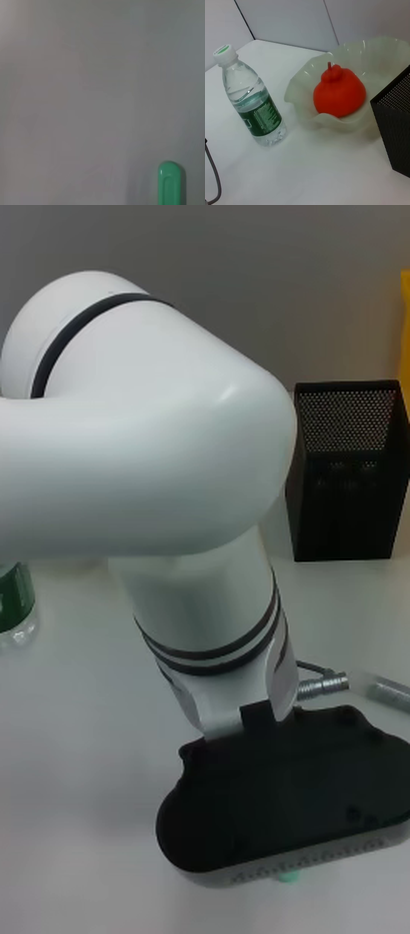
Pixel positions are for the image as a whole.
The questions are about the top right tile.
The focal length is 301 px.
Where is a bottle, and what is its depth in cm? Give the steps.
Pixel: (251, 104)
Opposite edges: (219, 47), (277, 143)
Size in pixels = sqrt((277 - 219)^2 + (143 - 47)^2) = 112 px
True size: about 17.6 cm
Depth = focal length * true size / size in pixels = 301 * 17.6 / 112 = 47.3 cm
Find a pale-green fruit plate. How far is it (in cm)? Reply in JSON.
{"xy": [400, 53], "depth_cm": 47.8}
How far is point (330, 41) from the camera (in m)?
0.65
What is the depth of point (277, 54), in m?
0.80
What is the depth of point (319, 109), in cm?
49.0
